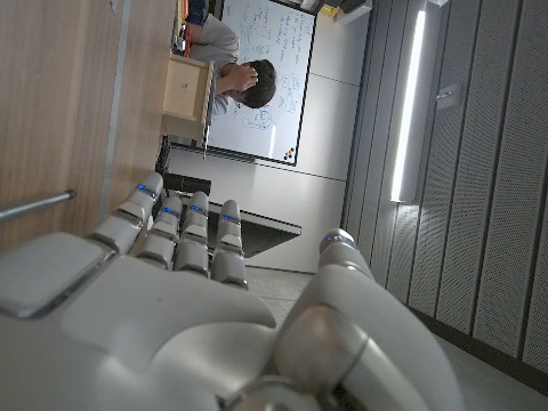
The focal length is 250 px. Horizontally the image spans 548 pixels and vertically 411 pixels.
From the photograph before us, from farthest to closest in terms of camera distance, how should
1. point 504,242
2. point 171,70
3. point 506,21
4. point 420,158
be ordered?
1. point 420,158
2. point 506,21
3. point 504,242
4. point 171,70

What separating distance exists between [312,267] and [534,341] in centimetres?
147.9

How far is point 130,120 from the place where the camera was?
291 millimetres

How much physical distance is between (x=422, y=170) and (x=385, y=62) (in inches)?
40.62

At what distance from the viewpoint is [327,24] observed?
2.425 m

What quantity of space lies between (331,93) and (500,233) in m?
1.656

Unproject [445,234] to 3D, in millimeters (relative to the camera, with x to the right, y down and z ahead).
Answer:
(979, 159, 1596)

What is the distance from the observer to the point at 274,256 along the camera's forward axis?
2.353 m

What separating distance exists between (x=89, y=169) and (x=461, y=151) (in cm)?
184.9

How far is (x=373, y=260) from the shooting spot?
208.5 cm

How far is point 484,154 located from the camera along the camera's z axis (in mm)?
1467

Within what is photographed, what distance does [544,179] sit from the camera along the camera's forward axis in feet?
4.046

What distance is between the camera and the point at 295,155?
2138 millimetres

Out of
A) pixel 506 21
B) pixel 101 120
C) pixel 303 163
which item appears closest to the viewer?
pixel 101 120

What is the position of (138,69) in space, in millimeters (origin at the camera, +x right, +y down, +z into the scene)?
(-170, -157, 301)

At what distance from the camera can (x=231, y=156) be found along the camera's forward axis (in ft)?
6.648

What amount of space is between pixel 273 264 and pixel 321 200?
71.9 cm

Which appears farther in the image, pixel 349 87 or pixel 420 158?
pixel 349 87

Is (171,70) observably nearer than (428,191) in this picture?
Yes

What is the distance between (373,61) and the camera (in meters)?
2.438

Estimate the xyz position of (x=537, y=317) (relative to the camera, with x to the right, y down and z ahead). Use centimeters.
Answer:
(107.7, 43.4, 118.3)

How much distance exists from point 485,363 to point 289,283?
1.139 meters
